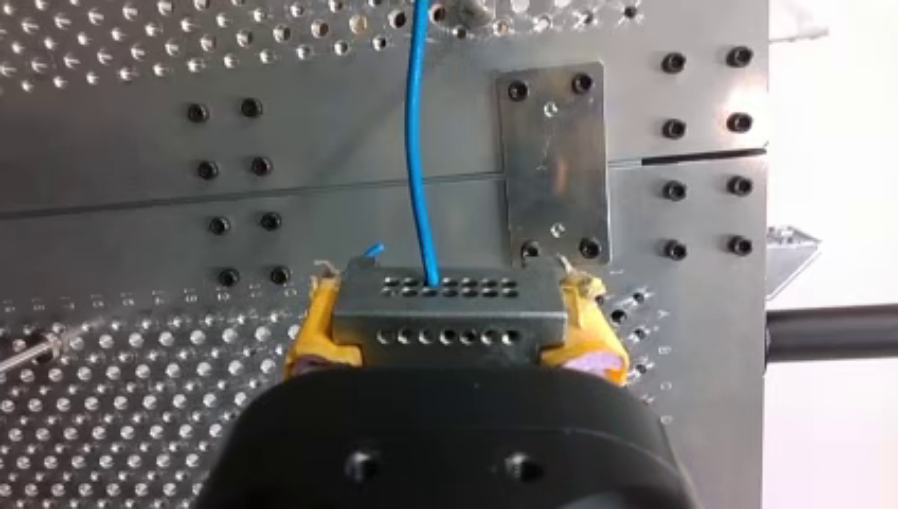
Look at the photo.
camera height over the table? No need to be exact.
It's 33 centimeters up.
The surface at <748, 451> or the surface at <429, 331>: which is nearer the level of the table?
It's the surface at <748, 451>.
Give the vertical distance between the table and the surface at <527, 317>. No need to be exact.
It's 22 centimeters up.
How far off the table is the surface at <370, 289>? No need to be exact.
Its height is 22 centimeters.
